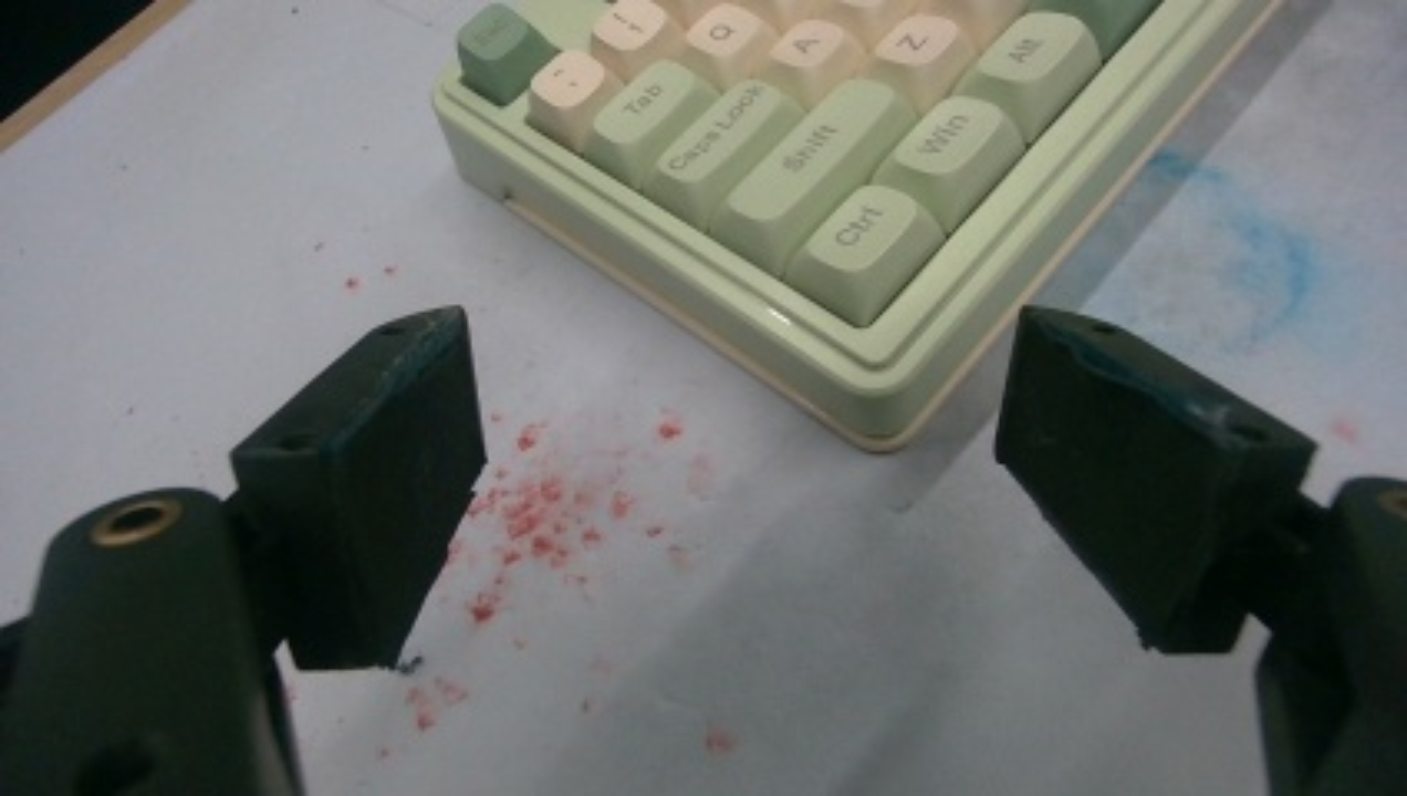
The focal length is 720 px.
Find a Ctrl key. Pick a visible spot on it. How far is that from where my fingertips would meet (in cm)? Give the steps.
Where the fingertips would meet: pixel (736, 367), depth: about 10.8 cm
Ctrl key: pixel (877, 240), depth: about 11.7 cm
Ahead = object depth - fingertip depth = 11.7 - 10.8 = 0.9 cm
Right of the fingertips: about 2.3 cm
Down from the fingertips: about -2.1 cm
Distance = sqrt(ahead^2 + right^2 + down^2) = sqrt(0.9^2 + 2.3^2 + (-2.1)^2) = 3.2 cm
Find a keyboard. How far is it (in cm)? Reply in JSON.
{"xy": [827, 167], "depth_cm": 12.6}
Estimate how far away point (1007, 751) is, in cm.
10.4
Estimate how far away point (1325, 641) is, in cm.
6.2
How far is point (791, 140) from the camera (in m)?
0.132
